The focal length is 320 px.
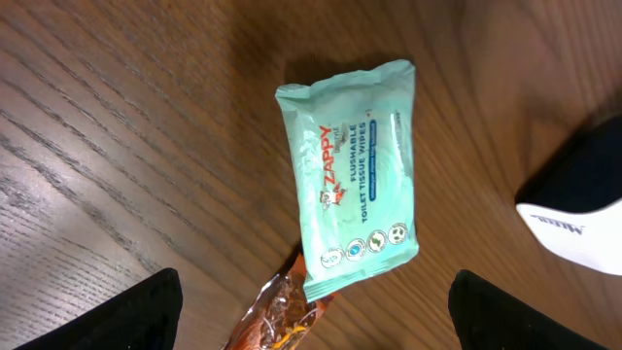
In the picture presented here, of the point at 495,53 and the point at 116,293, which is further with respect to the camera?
the point at 495,53

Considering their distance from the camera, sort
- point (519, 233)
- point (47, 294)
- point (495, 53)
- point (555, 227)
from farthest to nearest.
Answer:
point (519, 233) > point (555, 227) > point (495, 53) > point (47, 294)

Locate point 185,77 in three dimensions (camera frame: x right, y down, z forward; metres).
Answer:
(-0.061, -0.047, 0.151)

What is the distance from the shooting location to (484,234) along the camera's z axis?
0.840ft

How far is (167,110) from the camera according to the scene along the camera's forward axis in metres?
0.153

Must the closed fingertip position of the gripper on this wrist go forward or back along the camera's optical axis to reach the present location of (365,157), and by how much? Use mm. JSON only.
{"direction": "forward", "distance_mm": 75}

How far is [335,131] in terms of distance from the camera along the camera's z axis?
0.512 feet

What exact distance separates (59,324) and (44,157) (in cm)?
9.4

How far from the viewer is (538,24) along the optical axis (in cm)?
20.7

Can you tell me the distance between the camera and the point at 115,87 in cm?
14.3

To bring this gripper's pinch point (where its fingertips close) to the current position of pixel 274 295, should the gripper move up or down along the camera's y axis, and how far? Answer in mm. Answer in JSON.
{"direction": "down", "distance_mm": 40}

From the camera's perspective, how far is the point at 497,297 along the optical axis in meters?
0.074

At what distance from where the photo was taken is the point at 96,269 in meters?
0.167

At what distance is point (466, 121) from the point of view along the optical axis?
0.213 metres

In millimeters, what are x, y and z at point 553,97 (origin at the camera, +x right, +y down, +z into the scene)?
(178, -58, 232)

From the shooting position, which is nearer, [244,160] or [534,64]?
[244,160]

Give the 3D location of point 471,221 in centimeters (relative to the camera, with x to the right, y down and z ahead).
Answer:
(12.4, 3.6, 24.6)

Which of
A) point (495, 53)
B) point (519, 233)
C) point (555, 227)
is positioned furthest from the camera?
point (519, 233)

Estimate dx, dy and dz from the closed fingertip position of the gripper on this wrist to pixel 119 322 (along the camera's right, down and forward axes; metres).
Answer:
(-0.041, -0.002, -0.028)

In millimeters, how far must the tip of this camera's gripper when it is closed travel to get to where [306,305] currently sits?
114

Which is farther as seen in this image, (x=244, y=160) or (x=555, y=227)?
(x=555, y=227)

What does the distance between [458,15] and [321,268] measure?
0.170 meters

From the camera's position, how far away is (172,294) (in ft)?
0.301

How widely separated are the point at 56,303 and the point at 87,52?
0.131 metres

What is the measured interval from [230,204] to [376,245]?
0.296ft

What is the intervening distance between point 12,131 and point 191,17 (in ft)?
0.305

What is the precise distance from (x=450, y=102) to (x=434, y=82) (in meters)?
0.019
